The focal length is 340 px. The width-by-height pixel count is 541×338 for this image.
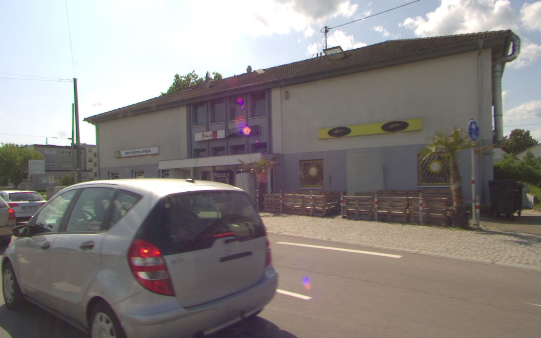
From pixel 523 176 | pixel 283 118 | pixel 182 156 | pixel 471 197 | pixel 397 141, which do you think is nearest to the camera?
pixel 471 197

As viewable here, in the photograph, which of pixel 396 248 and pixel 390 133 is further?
pixel 390 133

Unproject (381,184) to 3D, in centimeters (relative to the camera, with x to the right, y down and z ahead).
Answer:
(538, 74, 1645)

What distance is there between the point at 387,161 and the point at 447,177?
261 centimetres

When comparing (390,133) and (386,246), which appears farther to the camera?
(390,133)

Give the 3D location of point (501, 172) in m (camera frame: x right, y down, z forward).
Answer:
(24.70, 0.39, 36.11)

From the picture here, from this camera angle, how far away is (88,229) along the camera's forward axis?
3.45m

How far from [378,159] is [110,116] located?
68.3 ft

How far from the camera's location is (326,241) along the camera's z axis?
9.32 m

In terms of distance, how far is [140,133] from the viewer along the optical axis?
25514 millimetres

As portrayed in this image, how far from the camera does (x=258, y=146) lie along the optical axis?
20.4 metres

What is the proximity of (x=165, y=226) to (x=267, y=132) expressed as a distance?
57.0ft

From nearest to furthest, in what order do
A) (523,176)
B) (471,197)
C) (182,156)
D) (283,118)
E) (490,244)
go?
(490,244) → (471,197) → (283,118) → (182,156) → (523,176)

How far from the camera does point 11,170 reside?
70.6 meters

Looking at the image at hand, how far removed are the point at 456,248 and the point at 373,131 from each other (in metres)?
9.36

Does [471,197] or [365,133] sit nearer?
[471,197]

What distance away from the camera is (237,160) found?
18208 mm

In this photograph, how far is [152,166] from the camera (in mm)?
24823

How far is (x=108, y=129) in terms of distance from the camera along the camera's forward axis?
27629mm

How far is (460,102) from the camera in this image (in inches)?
575

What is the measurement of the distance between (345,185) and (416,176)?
340 cm

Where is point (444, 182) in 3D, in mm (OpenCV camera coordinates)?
(7742, 569, 15040)

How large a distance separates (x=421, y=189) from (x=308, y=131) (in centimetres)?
631
